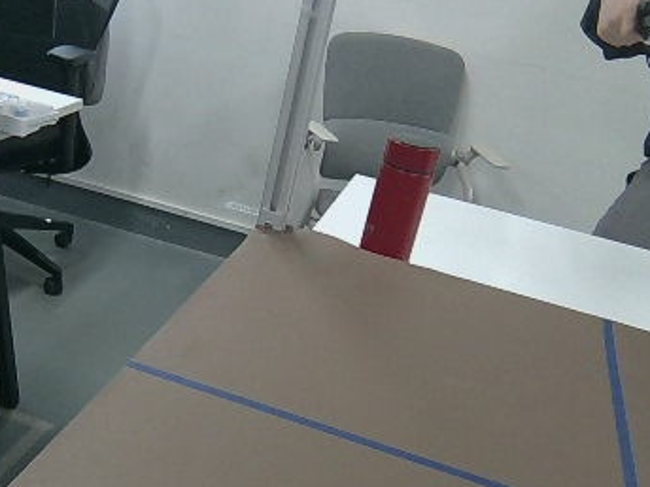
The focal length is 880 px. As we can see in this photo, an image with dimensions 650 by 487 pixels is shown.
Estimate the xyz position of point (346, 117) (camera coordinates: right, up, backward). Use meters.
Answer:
(0.062, 0.380, -2.733)

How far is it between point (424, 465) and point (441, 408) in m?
0.091

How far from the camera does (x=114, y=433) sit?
60.4cm

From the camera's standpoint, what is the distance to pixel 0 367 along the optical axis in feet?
6.346

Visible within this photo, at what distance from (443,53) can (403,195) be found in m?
1.734

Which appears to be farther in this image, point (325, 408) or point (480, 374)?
point (480, 374)

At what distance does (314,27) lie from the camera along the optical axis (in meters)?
0.984

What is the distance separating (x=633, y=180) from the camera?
6.265 ft

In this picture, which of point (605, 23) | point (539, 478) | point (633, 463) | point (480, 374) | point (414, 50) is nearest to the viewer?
point (539, 478)

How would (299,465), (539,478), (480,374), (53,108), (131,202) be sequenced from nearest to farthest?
(299,465) < (539,478) < (480,374) < (53,108) < (131,202)

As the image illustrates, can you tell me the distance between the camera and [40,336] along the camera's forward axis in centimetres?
232.1

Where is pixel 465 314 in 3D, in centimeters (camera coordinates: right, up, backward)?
(14.6, -7.5, -93.8)

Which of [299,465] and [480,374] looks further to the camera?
[480,374]

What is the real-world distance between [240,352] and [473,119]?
7.016ft

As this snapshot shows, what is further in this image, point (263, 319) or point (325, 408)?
point (263, 319)

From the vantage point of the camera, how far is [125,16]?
286.8 cm

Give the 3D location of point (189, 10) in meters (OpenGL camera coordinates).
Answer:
(-0.430, 0.739, -2.816)

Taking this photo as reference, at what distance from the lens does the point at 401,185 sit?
3.514 feet

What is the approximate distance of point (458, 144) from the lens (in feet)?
9.229

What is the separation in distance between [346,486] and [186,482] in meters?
0.116

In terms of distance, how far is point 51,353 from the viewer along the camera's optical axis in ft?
7.390

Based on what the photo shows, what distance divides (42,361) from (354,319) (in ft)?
5.110

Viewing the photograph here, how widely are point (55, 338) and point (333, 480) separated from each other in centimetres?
187.0
